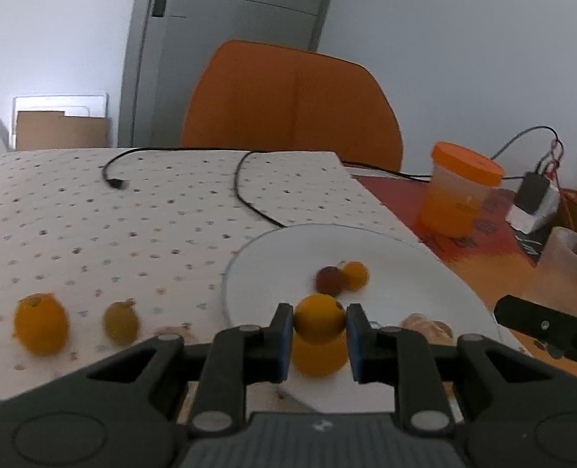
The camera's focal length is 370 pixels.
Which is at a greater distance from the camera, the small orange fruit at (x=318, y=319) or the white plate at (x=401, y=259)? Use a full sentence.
Between the small orange fruit at (x=318, y=319) and the white plate at (x=401, y=259), the object deeper in the scene is the white plate.

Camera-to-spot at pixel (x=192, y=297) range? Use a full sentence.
The scene depth at the spot at pixel (x=192, y=297) is 10.8 inches.

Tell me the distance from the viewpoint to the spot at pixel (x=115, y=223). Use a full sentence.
In camera coordinates, the spot at pixel (x=115, y=223) has a depth of 13.0 inches.

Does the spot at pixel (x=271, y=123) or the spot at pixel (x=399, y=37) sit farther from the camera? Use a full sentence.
Out of the spot at pixel (x=271, y=123) and the spot at pixel (x=399, y=37), the one further from the camera is the spot at pixel (x=399, y=37).

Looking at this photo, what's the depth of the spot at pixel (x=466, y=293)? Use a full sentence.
Measured from the camera, the spot at pixel (x=466, y=293) is 11.4 inches away.

